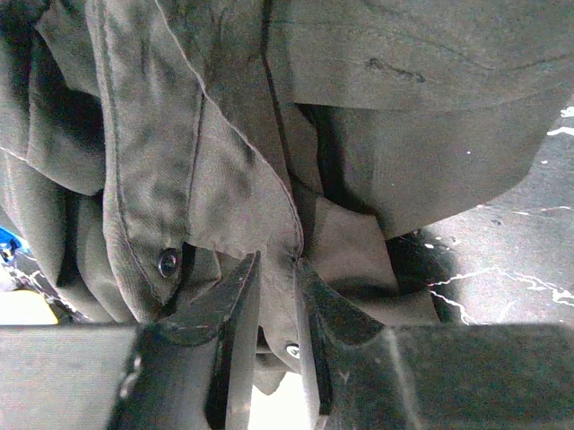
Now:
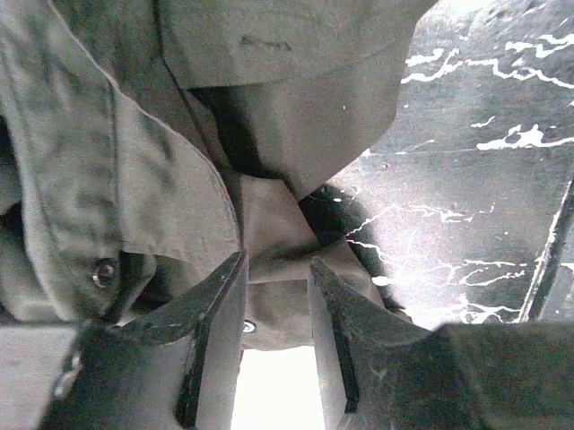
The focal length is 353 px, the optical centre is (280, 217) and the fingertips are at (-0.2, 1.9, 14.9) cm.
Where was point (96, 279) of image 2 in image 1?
[160, 269]
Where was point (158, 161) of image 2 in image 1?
[237, 163]
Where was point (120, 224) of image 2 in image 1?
[189, 217]
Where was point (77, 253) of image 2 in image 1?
[145, 241]
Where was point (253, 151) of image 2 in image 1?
[348, 180]
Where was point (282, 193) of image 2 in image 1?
[370, 228]
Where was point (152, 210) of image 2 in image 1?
[223, 209]
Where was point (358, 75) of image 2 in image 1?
[496, 120]
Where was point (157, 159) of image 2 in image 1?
[236, 161]
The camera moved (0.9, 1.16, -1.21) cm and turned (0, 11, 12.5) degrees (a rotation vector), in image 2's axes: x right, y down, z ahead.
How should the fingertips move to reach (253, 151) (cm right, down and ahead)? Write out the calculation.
Match in image 1: (348, 180)
Lens distortion: small
Without the rotation = (348, 180) rotated by (0, -11, -12.5) degrees = (271, 174)
Disparity in y = 174 - 151 = 23 px
Pixels from centre = 174 - 217 = -43 px
Depth = (focal length * move down - pixels from centre * move ahead) / disparity = (353 * 1.16 - (-43) * (-1.21)) / 23 = (409.48 - 52.03) / 23 = 357.45 / 23 = 15.5 cm
Right of the camera = (x - centre x) * depth / focal length = (253 - 280) * 15.5 / 353 = -1.2 cm
Down from the camera = (y - centre y) * depth / focal length = (151 - 217) * 15.5 / 353 = -2.9 cm
From the fingertips = (right, down, depth) - fingertips = (-1.2, -2.9, 15.5) - (-0.2, 1.9, 14.9) = (-1.0, -4.8, 0.6) cm
Between the fingers? no
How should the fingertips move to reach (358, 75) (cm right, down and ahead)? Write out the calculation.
Match in image 1: (496, 120)
Lens distortion: small
Without the rotation = (496, 120) rotated by (0, -11, -12.5) degrees = (389, 94)
Disparity in x = 389 - 358 = 31 px
Pixels from centre = 389 - 280 = 109 px
Depth = (focal length * move right - pixels from centre * move ahead) / disparity = (353 * 0.9 - 109 * (-1.21)) / 31 = (317.7 - (-131.89)) / 31 = 449.59 / 31 = 14.5 cm
Right of the camera = (x - centre x) * depth / focal length = (358 - 280) * 14.5 / 353 = 3.2 cm
Down from the camera = (y - centre y) * depth / focal length = (75 - 217) * 14.5 / 353 = -5.8 cm
From the fingertips = (right, down, depth) - fingertips = (3.2, -5.8, 14.5) - (-0.2, 1.9, 14.9) = (3.4, -7.7, -0.4) cm
Between the fingers? no
